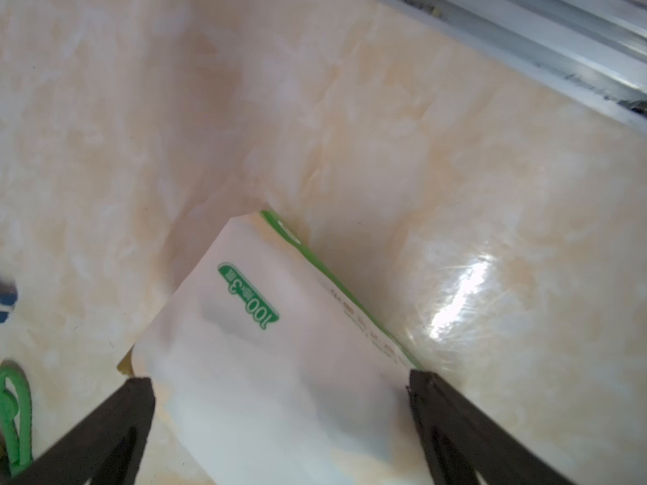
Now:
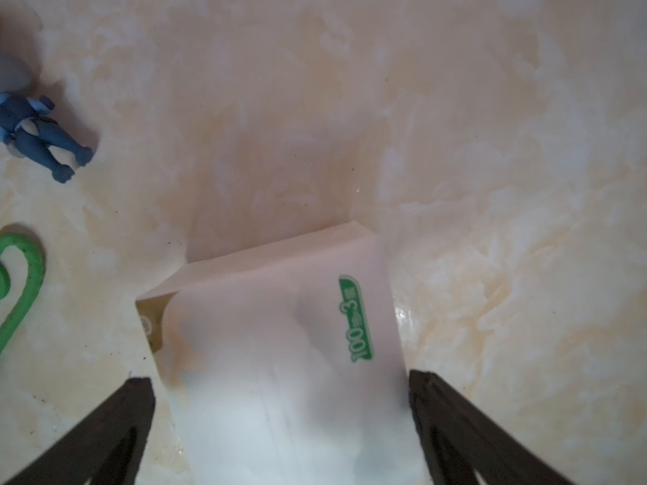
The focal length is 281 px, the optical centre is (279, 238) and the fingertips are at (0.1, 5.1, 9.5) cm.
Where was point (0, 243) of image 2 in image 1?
[0, 377]
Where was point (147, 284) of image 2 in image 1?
[78, 362]
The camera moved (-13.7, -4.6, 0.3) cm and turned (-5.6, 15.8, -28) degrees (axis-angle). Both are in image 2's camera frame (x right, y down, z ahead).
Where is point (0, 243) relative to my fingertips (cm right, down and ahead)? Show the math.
Same point in image 1: (0, 377)
Lens distortion: small
With the camera's turn undone = (0, 377) rotated by (5.6, -15.8, 28) degrees = (-257, 169)
Shift in x = -257 - 0 = -257 px
Pixels from centre = -257 - 279 = -536 px
Depth = (focal length * move right - pixels from centre * move ahead) / shift = (281 * (-13.7) - (-536) * 0.3) / (-257) = (-3849.7 - (-160.8)) / (-257) = -3688.9 / (-257) = 14.4 cm
Right of the camera = (x - centre x) * depth / focal length = (0 - 279) * 14.4 / 281 = -14.3 cm
Down from the camera = (y - centre y) * depth / focal length = (243 - 238) * 14.4 / 281 = 0.3 cm
From the fingertips = (right, down, depth) - fingertips = (-14.3, 0.3, 14.4) - (0.1, 5.1, 9.5) = (-14.4, -4.8, 4.9) cm
Would closing now pinch that exact spot? no
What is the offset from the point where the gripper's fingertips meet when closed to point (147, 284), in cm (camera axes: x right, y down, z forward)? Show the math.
Same point in image 1: (78, 362)
Lens distortion: small
With the camera's turn undone = (78, 362) rotated by (5.6, -15.8, 28) degrees = (-107, 204)
Shift in x = -107 - 147 = -254 px
Pixels from centre = -107 - 279 = -386 px
Depth = (focal length * move right - pixels from centre * move ahead) / shift = (281 * (-13.7) - (-386) * 0.3) / (-254) = (-3849.7 - (-115.8)) / (-254) = -3733.9 / (-254) = 14.7 cm
Right of the camera ≈ -6.9 cm
Down from the camera ≈ 2.2 cm
From the fingertips = (right, down, depth) - fingertips = (-6.9, 2.2, 14.7) - (0.1, 5.1, 9.5) = (-7.0, -2.9, 5.2) cm
Would closing now pinch that exact spot? no
